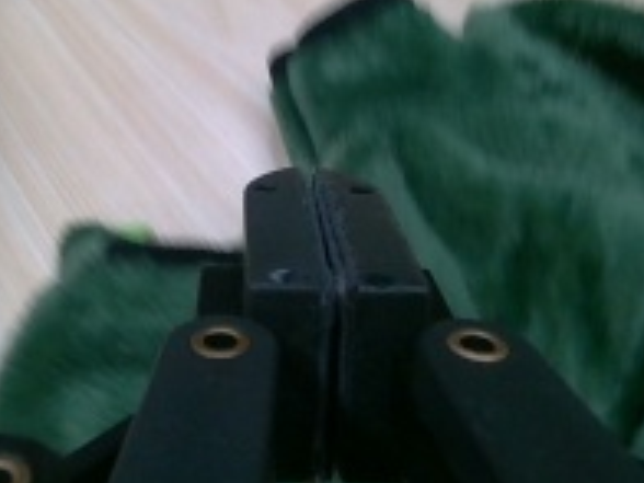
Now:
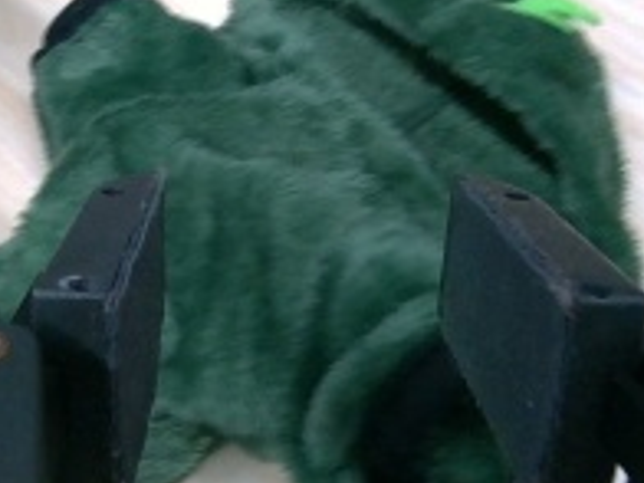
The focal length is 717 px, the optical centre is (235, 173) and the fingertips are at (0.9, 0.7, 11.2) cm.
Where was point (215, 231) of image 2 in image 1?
[523, 242]
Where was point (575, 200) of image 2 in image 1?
out of view
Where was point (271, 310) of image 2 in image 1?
[600, 324]
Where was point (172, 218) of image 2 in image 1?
[468, 224]
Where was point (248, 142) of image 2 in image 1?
[536, 157]
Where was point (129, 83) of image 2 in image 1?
[408, 89]
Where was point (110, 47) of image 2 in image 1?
[385, 54]
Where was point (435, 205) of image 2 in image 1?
out of view
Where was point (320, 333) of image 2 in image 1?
out of view
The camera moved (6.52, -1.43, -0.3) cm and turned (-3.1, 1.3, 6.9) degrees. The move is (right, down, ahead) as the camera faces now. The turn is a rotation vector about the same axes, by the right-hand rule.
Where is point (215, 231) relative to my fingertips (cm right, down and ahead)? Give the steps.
Same point in image 1: (523, 242)
Lens distortion: small
Corrected for the turn = (523, 242) rotated by (3.1, -1.3, -6.9) degrees = (507, 169)
Parallax in x = 507 - 215 = 292 px
Pixels from centre = 507 - 235 = 272 px
Depth = (focal length * move right - pixels from centre * move ahead) / parallax = (717 * 6.52 - 272 * (-0.3)) / 292 = (4674.84 - (-81.6)) / 292 = 4756.44 / 292 = 16.3 cm
Right of the camera = (x - centre x) * depth / focal length = (215 - 235) * 16.3 / 717 = -0.5 cm
Down from the camera = (y - centre y) * depth / focal length = (231 - 173) * 16.3 / 717 = 1.3 cm
Offset = (right, down, depth) - fingertips = (-0.5, 1.3, 16.3) - (0.9, 0.7, 11.2) = (-1.4, 0.6, 5.1) cm
Would the fingertips close on that exact spot? no
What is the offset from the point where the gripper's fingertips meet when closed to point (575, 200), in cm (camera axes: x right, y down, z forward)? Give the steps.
Same point in image 1: out of view, so can't triangulate
Depth by eye ~ 16.8 cm
Right of the camera = (x - centre x) * depth / focal length = (575 - 235) * 16.8 / 717 = 8.0 cm
Down from the camera = (y - centre y) * depth / focal length = (200 - 173) * 16.8 / 717 = 0.6 cm
Offset = (right, down, depth) - fingertips = (8.0, 0.6, 16.8) - (0.9, 0.7, 11.2) = (7.1, -0.1, 5.6) cm
Would the fingertips close on that exact spot? no
